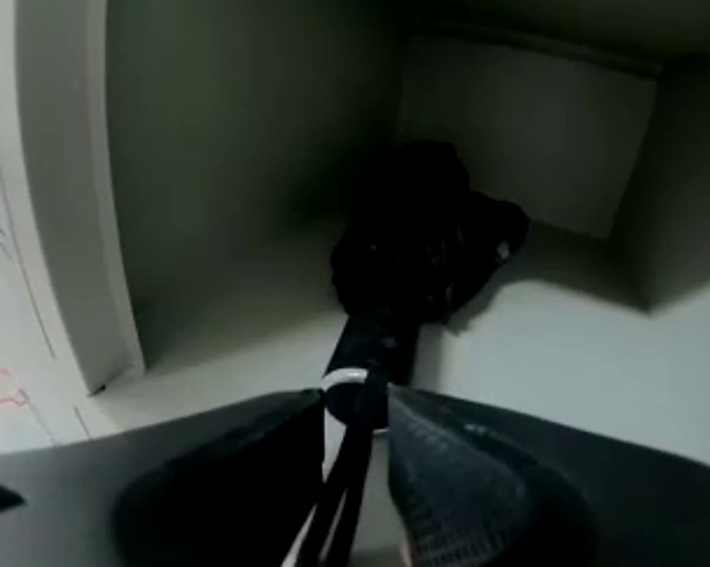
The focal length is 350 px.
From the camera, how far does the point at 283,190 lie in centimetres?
24.1

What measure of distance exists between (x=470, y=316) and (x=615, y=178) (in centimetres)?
28.0

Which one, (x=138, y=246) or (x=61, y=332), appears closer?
(x=61, y=332)

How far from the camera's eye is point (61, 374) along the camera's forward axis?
13.8 cm

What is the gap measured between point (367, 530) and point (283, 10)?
0.830 ft

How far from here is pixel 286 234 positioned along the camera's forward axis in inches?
10.45

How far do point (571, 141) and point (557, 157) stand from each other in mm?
24

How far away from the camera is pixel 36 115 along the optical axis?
0.071 m

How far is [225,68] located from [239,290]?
0.121 m

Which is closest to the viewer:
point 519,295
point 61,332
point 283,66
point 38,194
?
point 38,194

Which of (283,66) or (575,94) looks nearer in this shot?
(283,66)

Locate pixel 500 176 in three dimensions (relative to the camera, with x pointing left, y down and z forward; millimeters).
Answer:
(-173, -123, 383)

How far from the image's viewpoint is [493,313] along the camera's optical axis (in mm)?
217

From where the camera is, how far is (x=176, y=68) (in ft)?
0.410

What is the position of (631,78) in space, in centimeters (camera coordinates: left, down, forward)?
(-29.6, -20.5, 27.3)

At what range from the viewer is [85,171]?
90mm

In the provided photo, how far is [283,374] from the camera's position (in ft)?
0.502

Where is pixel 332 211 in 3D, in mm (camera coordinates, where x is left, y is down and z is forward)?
(21, -66, 318)

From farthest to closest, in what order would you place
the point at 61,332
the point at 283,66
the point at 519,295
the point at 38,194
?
the point at 519,295
the point at 283,66
the point at 61,332
the point at 38,194

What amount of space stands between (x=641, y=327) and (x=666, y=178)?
0.137m

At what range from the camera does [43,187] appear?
8.2cm

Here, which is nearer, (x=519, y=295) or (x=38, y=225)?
(x=38, y=225)

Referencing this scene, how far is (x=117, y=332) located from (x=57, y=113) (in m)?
0.085
